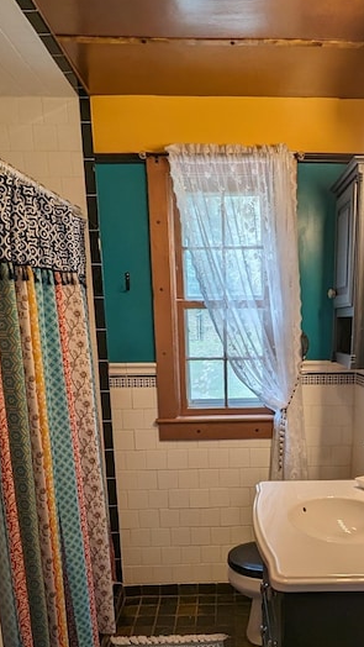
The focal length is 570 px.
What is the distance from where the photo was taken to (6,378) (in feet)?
5.87

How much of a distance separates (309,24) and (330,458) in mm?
1867

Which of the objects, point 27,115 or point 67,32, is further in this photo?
point 27,115

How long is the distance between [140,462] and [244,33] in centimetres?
187

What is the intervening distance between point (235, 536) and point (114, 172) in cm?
188

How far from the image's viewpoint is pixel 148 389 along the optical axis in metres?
2.88

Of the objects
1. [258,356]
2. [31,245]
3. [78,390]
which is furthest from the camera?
[258,356]

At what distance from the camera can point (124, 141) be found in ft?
9.49

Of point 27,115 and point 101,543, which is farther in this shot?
point 27,115

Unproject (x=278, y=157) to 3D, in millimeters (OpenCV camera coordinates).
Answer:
(450, -706, 2748)

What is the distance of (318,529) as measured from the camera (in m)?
1.71

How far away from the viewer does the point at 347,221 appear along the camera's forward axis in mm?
2513

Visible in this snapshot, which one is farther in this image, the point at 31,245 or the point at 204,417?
the point at 204,417

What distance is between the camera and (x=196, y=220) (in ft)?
9.12

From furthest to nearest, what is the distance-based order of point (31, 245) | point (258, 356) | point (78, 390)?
point (258, 356)
point (78, 390)
point (31, 245)

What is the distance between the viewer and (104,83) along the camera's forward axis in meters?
2.80

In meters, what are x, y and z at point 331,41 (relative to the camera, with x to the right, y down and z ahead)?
(0.57, -1.00, 2.33)

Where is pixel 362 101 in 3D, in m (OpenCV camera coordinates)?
(0.85, -0.98, 2.83)

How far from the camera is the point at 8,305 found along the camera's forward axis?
1806 mm

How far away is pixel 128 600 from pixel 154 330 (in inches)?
55.5

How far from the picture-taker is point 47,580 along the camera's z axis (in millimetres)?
1866

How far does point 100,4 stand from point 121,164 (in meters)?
0.79

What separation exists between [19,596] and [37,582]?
128 millimetres
